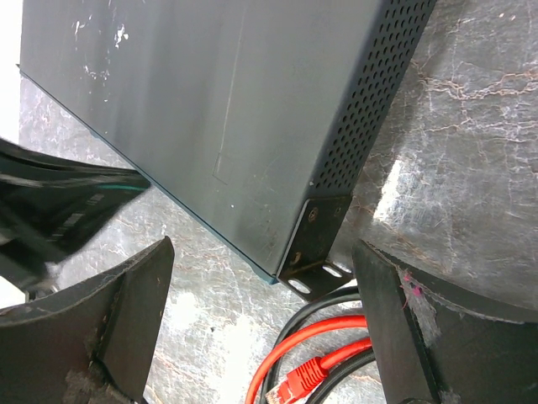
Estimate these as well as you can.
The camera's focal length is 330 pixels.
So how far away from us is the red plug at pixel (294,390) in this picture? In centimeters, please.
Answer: 17.9 centimetres
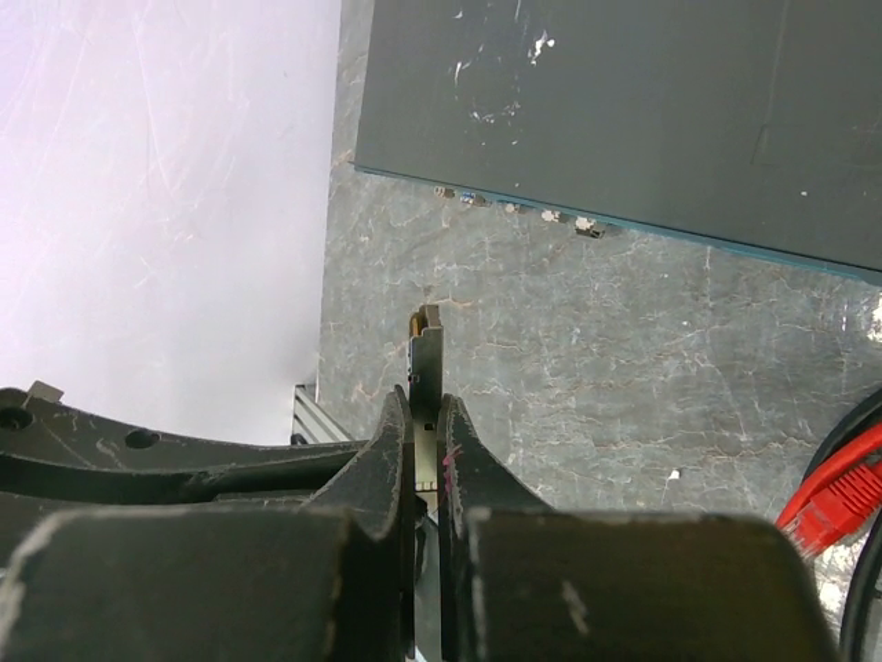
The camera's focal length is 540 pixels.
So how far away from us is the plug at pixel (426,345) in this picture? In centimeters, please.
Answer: 13.0 centimetres
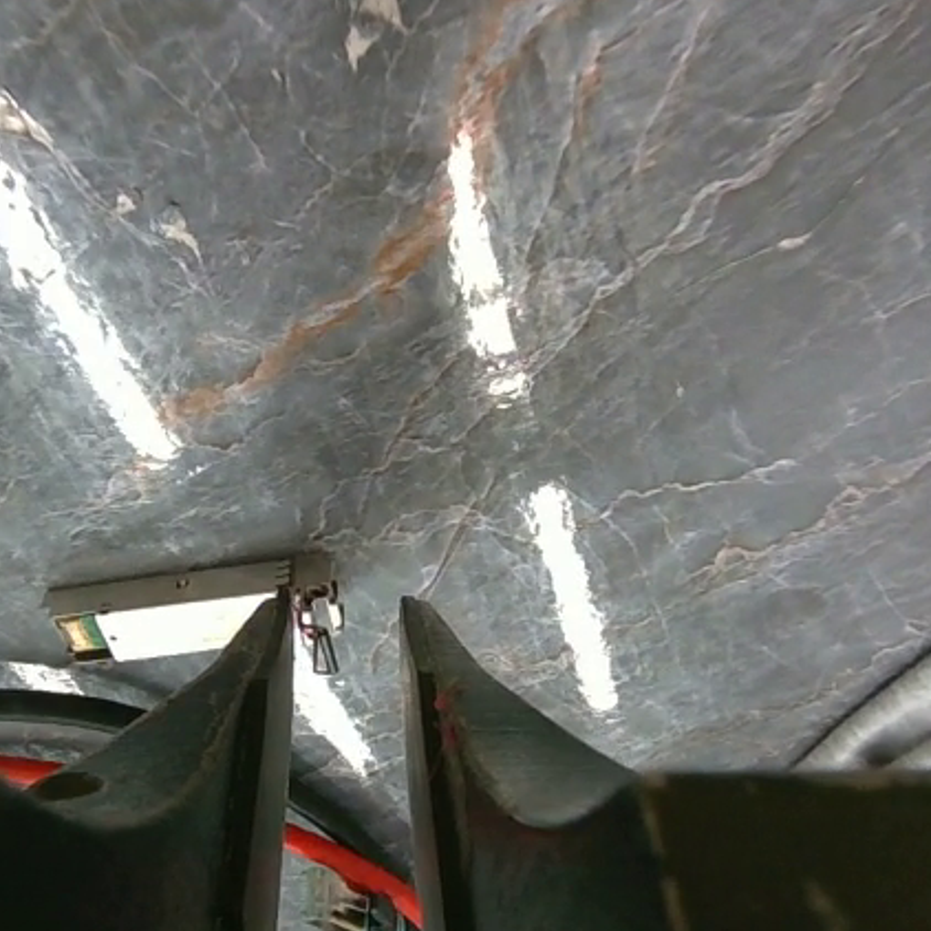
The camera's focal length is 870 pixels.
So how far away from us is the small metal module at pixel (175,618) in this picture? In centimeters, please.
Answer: 16.1 centimetres
